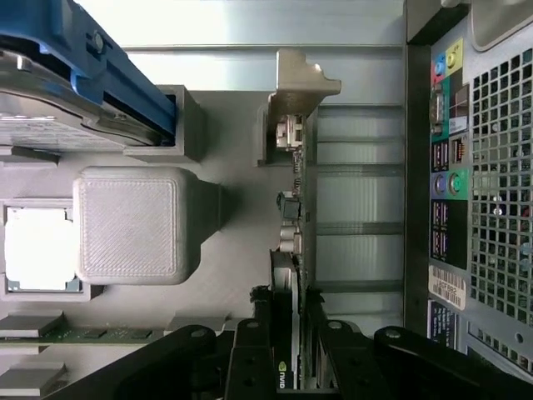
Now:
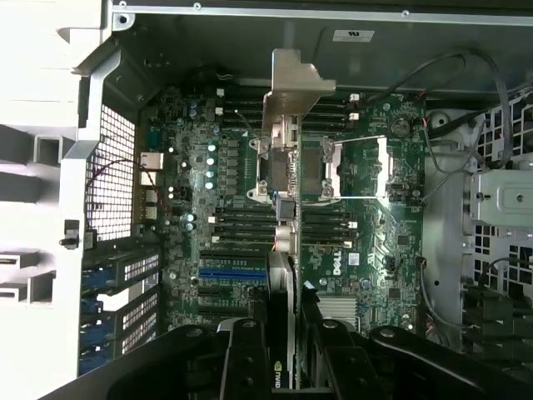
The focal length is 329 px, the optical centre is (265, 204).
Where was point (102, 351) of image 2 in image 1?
out of view
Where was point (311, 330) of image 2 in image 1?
on the gripper
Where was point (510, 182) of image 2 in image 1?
out of view
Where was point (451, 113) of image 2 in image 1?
out of view
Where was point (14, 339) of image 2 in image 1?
out of view
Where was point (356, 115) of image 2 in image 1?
out of view
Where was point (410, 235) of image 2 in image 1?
out of view
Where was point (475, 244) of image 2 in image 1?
out of view
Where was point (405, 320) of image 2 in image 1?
out of view
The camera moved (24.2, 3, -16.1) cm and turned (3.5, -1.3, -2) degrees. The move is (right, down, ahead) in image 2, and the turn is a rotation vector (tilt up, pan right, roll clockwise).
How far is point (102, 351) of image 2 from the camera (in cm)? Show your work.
Same point in image 1: out of view, so can't triangulate
Depth by eye ≈ 24.7 cm
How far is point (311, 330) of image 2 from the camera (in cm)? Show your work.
Same point in image 1: it moves with the camera, so can't triangulate
Depth by eye ≈ 11.4 cm
